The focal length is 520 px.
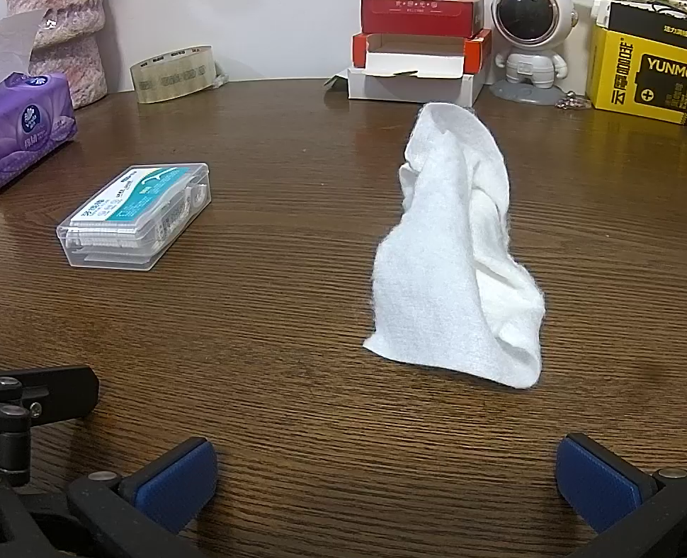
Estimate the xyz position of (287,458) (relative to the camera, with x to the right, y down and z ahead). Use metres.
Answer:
(-0.018, 0.056, 0.158)

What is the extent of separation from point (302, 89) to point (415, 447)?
18.45 inches

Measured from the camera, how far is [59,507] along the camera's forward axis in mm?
76

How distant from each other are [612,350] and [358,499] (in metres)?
0.116

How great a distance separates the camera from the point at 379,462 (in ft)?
0.508

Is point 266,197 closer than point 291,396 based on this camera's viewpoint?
No

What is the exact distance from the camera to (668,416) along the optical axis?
15.5cm

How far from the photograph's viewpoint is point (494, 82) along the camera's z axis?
0.500 metres

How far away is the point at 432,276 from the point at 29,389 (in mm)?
144

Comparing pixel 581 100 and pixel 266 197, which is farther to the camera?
pixel 581 100

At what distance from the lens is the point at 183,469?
0.348 feet

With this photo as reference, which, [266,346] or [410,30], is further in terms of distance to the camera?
[410,30]

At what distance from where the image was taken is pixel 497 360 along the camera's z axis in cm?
16.7

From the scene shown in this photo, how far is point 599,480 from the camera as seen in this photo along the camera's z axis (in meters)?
0.098

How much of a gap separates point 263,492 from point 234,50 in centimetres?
59.0

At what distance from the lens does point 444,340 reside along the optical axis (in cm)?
17.7

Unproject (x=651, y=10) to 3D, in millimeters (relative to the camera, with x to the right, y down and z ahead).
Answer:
(283, -263, 390)

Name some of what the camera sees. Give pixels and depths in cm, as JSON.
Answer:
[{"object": "white cloth", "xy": [457, 246], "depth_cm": 19.5}]
